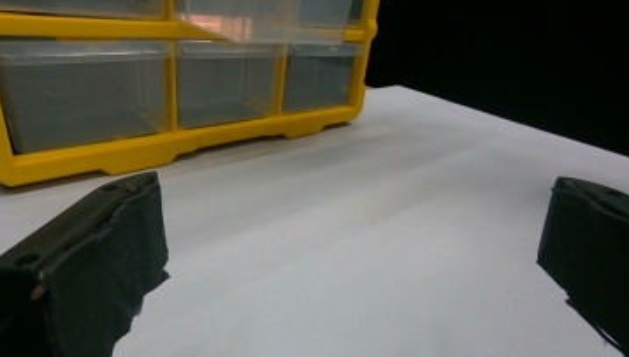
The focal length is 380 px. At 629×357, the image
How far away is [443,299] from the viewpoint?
9.09 inches

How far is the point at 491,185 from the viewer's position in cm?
39.2

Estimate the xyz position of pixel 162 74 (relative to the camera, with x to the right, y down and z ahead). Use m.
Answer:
(-0.126, -0.086, 0.313)

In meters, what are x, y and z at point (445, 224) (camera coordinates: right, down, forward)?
(0.108, 0.038, 0.313)

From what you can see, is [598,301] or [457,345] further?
[457,345]

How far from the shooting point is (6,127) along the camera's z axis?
25.7 cm

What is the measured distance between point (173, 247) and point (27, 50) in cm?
15.9

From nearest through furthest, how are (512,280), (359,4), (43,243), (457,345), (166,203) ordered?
(43,243) < (457,345) < (512,280) < (166,203) < (359,4)

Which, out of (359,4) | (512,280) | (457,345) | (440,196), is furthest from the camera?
(359,4)

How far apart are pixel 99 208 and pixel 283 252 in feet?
0.605

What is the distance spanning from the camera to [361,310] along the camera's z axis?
21.4cm

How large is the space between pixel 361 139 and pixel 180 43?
9.46 inches

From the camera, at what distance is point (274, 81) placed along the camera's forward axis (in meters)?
0.400

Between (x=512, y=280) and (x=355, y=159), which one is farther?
(x=355, y=159)

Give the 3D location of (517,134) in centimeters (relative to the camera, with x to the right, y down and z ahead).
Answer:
(30.9, -6.7, 57.6)

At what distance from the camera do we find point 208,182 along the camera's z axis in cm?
32.4

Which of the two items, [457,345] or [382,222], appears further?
[382,222]

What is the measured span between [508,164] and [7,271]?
0.486m

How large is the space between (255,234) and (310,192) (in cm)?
7.9

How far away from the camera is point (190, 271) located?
225 millimetres

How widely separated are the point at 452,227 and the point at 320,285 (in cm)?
13.7

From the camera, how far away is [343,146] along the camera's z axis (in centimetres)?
43.7

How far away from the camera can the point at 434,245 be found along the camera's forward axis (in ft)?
0.928
